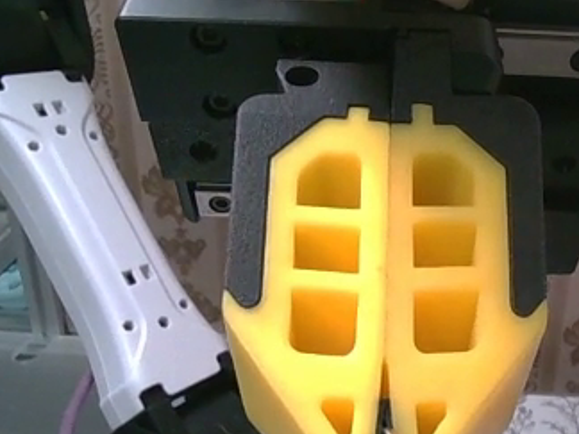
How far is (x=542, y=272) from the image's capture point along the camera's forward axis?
0.108 m

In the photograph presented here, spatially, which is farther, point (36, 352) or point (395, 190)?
point (36, 352)

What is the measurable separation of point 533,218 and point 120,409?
0.999 ft

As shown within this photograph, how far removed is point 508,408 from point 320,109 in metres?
0.061

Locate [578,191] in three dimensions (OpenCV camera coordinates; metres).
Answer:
(0.067, -0.006, 0.156)

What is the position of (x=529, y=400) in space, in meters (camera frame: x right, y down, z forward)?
(0.218, 0.168, 0.603)

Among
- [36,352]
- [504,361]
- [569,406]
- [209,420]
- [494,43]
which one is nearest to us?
[504,361]

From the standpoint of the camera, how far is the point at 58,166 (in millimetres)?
393

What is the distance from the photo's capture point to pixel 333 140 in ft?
0.402

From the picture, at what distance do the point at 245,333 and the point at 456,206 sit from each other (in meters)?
0.044

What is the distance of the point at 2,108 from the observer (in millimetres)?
387

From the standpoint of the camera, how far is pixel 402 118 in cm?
12.2

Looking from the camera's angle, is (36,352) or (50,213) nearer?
(50,213)

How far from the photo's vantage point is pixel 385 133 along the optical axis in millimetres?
122

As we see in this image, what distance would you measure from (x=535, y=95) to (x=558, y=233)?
0.034 m

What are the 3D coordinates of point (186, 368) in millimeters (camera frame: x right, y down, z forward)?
(-54, 82, 381)

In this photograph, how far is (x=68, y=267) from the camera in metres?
0.386

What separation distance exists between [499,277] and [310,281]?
0.030 meters

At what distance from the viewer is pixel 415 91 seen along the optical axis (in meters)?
0.125

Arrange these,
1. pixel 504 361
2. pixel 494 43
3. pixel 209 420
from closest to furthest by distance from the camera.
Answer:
pixel 504 361 → pixel 494 43 → pixel 209 420

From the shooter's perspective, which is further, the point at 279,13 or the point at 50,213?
the point at 50,213

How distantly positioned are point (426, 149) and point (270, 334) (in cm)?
4.2

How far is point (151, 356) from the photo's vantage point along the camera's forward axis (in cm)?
37.3
